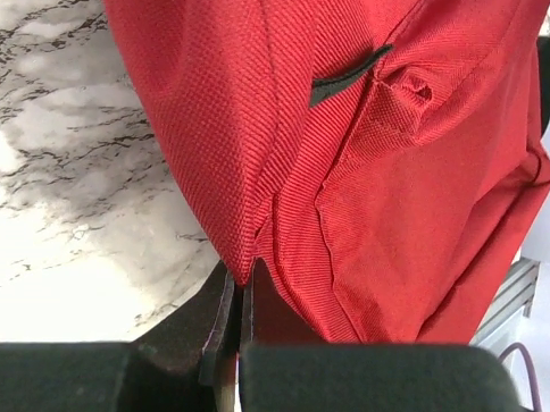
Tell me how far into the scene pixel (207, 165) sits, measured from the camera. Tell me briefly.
Approximately 116mm.
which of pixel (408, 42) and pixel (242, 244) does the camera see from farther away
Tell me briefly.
Pixel (408, 42) is the farther one.
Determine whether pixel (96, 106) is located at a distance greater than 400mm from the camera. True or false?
False
